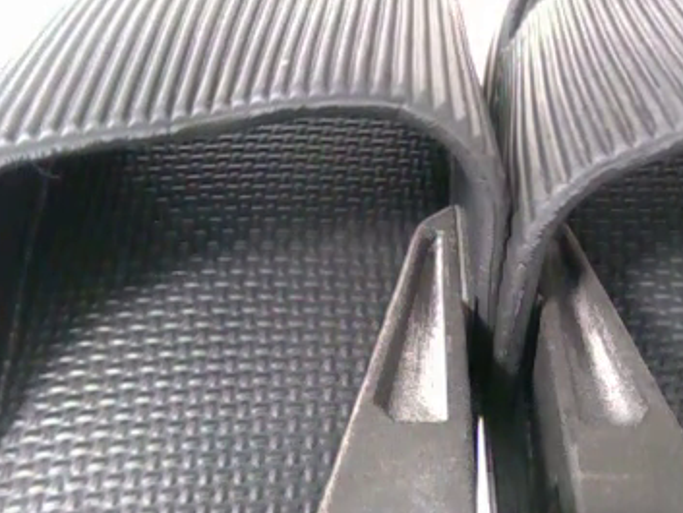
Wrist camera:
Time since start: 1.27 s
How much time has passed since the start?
1.27 s have passed since the start.
Depth to the black slippers seen at (217, 206), please. No need to be exact. Write numbers in words.
Thirteen centimetres.
Distance from camera to point (182, 213): does it exceed 20 centimetres? Write 1 for yes and 0 for no.
0
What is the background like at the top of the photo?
The background at the top is a plain, bright white area.
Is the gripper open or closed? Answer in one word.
Closed
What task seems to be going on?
The gripper seems to be picking up a pair of slippers by pinching their straps together.
Give the depth of point (391, 177) relative to the camera. No need to be exact. Write numbers in words.
Thirteen centimetres.
